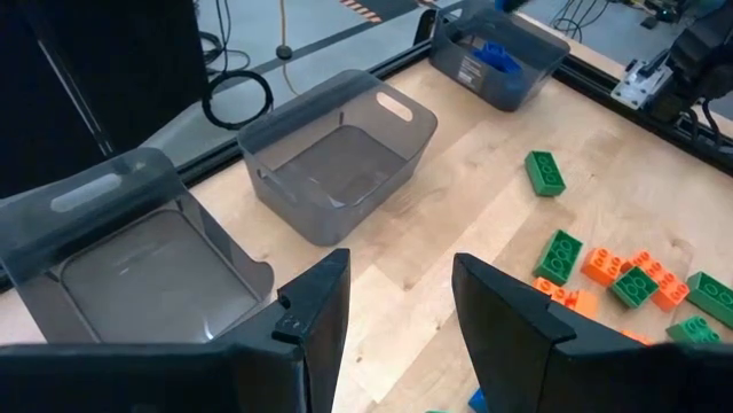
Of the left or right border of the picture, which does the orange block at (601, 264) sit away from?
Answer: Left.
If the robot's rightward approach in the camera view was meant to end in line with the orange block at (601, 264), which error did it make, stopped short or overshot?
Answer: Stopped short.
If I draw an arrow from the gripper to the green block at (548, 184), does it point left or right?
Answer: Right.
